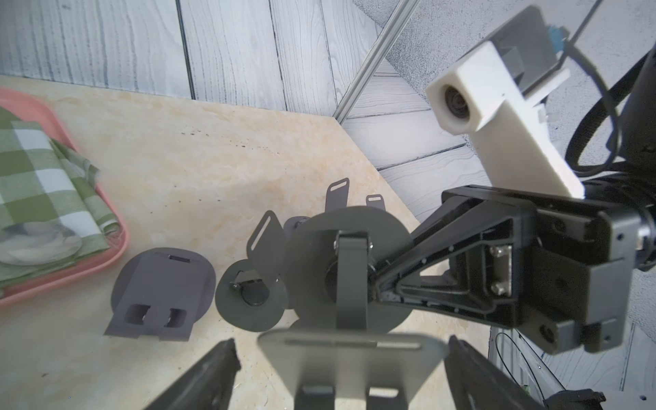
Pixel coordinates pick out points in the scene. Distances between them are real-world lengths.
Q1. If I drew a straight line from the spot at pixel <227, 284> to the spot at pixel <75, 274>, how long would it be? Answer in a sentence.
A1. Measured point to point, the spot at pixel <227, 284> and the spot at pixel <75, 274> are 12.1 cm apart.

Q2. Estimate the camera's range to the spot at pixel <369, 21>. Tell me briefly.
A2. The depth of the spot at pixel <369, 21> is 60.7 cm.

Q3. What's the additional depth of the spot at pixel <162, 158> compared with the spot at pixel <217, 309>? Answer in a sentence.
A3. The additional distance from the camera to the spot at pixel <162, 158>, beyond the spot at pixel <217, 309>, is 6.4 cm.

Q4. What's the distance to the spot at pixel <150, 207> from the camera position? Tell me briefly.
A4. The depth of the spot at pixel <150, 207> is 26.3 cm.

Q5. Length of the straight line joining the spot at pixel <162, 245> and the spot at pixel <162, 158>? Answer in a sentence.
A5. The straight-line distance between the spot at pixel <162, 245> and the spot at pixel <162, 158> is 12.7 cm.

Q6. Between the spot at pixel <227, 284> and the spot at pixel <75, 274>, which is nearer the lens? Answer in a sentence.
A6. Between the spot at pixel <75, 274> and the spot at pixel <227, 284>, the one more in the foreground is the spot at pixel <75, 274>.

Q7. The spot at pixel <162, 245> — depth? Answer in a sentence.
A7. From where the picture was taken, the spot at pixel <162, 245> is about 24.8 cm away.

